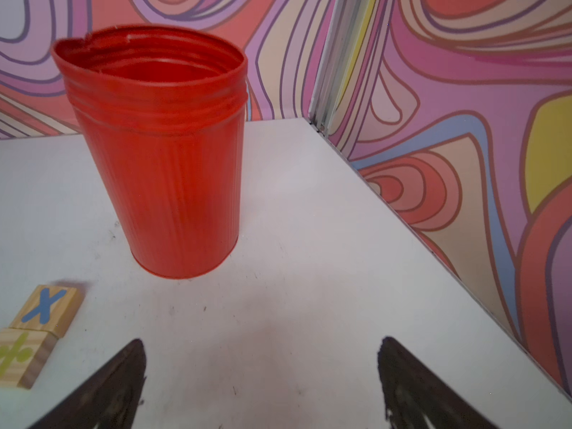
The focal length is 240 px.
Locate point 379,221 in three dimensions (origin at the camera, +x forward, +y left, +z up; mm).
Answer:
(307, -113, -8)

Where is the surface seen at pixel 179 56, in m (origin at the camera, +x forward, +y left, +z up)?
(0.164, 0.076, 0.104)

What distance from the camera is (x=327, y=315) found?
21.3 centimetres

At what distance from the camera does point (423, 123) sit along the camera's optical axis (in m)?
0.34

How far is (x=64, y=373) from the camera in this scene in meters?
0.15

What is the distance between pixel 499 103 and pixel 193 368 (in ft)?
1.19

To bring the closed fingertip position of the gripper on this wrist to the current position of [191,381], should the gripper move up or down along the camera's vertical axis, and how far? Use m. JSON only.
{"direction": "down", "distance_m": 0.057}

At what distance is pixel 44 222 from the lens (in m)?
0.22

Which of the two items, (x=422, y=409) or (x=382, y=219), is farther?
(x=382, y=219)

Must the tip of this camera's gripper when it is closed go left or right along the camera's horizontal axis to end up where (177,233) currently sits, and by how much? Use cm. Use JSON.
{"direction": "left", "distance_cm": 7.0}

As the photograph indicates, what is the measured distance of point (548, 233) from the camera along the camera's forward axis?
0.25 metres

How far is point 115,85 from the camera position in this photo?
0.326 ft

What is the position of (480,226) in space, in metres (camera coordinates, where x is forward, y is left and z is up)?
(0.300, -0.224, -0.013)

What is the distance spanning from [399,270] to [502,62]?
8.47 inches

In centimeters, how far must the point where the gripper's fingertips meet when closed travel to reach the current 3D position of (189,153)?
10.0

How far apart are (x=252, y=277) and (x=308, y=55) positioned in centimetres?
38.3

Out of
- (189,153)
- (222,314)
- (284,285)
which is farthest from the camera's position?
(284,285)

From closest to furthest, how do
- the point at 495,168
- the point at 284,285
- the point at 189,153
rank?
the point at 189,153, the point at 284,285, the point at 495,168

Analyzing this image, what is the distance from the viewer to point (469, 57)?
278 millimetres

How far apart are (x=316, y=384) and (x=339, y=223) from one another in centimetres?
16.1

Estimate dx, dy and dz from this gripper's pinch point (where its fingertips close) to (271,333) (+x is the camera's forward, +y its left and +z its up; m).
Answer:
(0.098, 0.005, -0.039)

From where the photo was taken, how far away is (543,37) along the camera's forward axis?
23.0 cm

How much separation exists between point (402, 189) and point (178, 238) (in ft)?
1.10

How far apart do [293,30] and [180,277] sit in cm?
39.4

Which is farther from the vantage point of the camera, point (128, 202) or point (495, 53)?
point (495, 53)

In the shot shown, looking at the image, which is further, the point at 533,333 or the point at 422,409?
the point at 533,333

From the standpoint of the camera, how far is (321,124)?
505 millimetres
